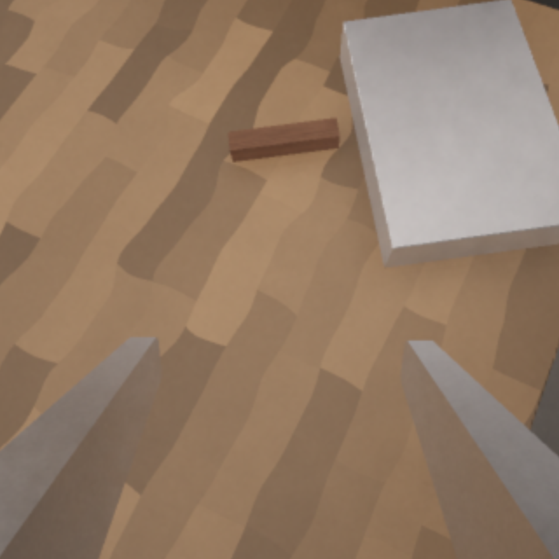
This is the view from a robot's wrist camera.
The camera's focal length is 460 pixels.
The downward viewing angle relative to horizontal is 70 degrees.
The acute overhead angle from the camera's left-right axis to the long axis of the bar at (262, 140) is 7 degrees.
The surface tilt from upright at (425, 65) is 90 degrees.
